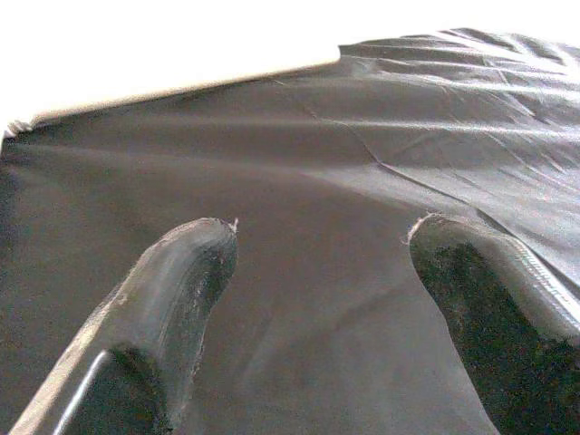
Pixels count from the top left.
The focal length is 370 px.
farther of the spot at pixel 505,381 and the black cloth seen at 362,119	black cloth seen at 362,119
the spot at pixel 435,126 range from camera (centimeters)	37.9
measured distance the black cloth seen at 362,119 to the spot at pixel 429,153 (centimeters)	8.3
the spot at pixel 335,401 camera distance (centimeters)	17.5
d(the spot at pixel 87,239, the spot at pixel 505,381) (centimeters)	26.5
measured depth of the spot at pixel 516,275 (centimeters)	6.5
